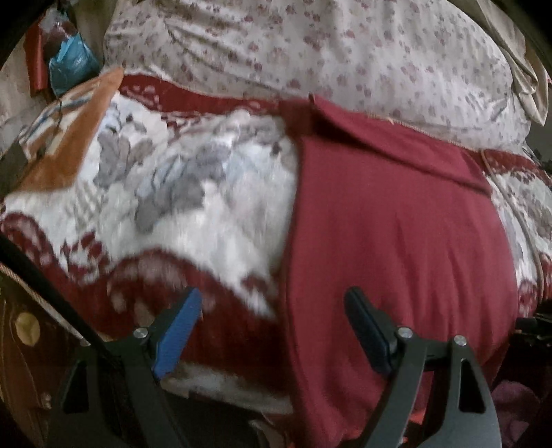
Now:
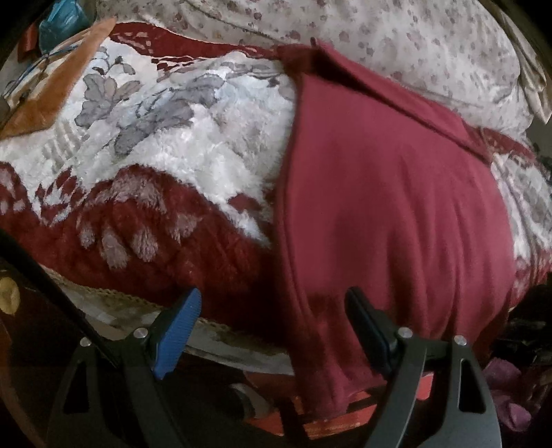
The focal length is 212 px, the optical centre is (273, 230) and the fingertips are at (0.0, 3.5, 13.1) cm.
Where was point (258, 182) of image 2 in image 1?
[265, 261]
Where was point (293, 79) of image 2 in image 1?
[295, 143]
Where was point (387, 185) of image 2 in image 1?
[382, 253]
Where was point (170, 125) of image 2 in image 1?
[185, 205]
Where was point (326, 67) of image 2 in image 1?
[325, 128]
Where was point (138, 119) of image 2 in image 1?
[155, 192]
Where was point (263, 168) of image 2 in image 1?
[269, 248]
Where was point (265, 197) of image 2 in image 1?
[271, 276]
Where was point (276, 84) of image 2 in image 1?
[279, 152]
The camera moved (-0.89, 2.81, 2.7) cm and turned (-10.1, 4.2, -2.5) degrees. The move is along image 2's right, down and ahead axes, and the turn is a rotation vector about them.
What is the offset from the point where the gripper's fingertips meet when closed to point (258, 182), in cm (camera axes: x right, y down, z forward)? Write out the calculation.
In image 1: (265, 261)
Lens distortion: small
Corrected for the turn = (265, 261) rotated by (10.1, -4.2, 2.5) degrees = (249, 223)
Parallax in y = 223 - 182 = 41 px
Pixels from centre = 223 - 230 = -7 px
Depth = (focal length * move down - pixels from centre * move ahead) / parallax = (212 * 2.81 - (-7) * 2.7) / 41 = (595.72 - (-18.9)) / 41 = 614.62 / 41 = 15.0 cm
Right of the camera = (x - centre x) * depth / focal length = (258 - 273) * 15.0 / 212 = -1.1 cm
Down from the camera = (y - centre y) * depth / focal length = (182 - 230) * 15.0 / 212 = -3.4 cm
Offset = (right, down, depth) - fingertips = (-1.1, -3.4, 15.0) - (0.0, 3.5, 13.1) = (-1.1, -6.9, 1.9) cm
If I closed now, would that point be between the fingertips? no
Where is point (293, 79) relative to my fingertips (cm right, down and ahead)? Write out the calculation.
In image 1: (295, 143)
Lens distortion: too large to triangulate
Depth: about 21.0 cm
Right of the camera: about 2.5 cm
Down from the camera: about -18.5 cm
Offset = (right, down, depth) - fingertips = (2.5, -18.5, 21.0) - (0.0, 3.5, 13.1) = (2.5, -22.0, 7.9) cm
If I closed now, would that point be between the fingertips? no
